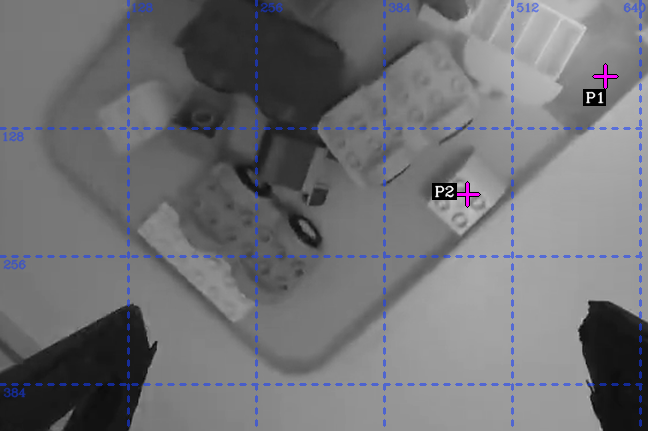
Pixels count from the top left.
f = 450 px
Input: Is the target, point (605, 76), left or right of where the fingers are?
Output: right
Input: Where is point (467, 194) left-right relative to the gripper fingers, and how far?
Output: 6.6 centimetres right
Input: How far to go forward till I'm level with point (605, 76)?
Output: 20.1 centimetres
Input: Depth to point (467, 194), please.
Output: 29.2 centimetres
